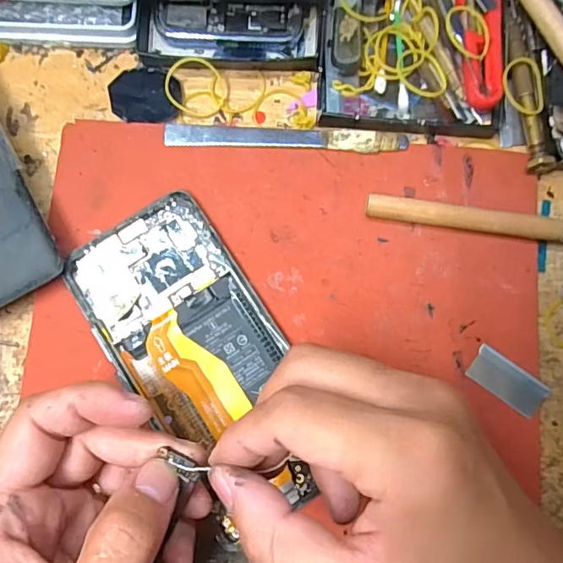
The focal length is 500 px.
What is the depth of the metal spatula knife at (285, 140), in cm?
26.3
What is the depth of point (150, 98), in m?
0.266
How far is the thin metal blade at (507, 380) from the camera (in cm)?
24.7
